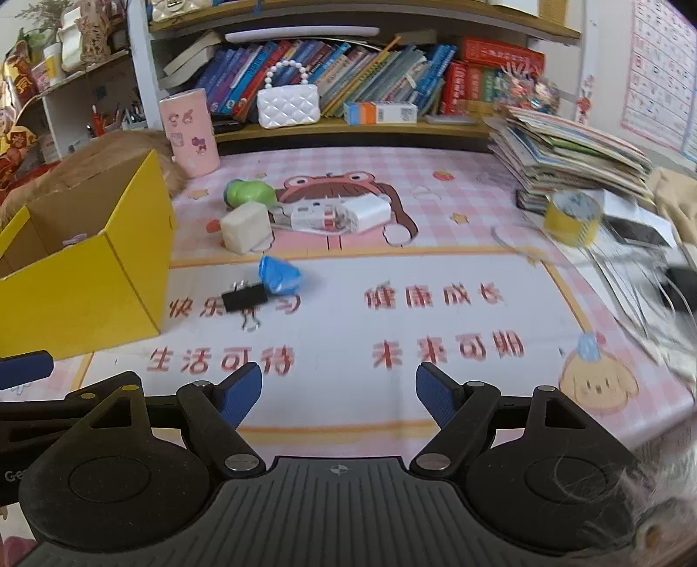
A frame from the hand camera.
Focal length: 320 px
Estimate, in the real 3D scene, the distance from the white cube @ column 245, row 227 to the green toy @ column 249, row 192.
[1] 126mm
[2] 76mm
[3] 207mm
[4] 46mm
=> 2
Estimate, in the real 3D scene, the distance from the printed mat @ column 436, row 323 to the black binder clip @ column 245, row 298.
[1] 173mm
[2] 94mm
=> 1
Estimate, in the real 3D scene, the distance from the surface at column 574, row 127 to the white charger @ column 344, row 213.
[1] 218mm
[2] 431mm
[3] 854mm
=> 2
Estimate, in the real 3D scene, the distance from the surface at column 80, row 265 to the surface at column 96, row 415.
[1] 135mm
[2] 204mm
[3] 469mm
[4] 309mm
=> 2
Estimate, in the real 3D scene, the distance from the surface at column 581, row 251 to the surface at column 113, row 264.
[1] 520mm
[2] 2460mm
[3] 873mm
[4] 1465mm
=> 1
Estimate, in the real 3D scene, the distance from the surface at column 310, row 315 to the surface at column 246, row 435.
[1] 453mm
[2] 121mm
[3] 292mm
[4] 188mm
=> 2
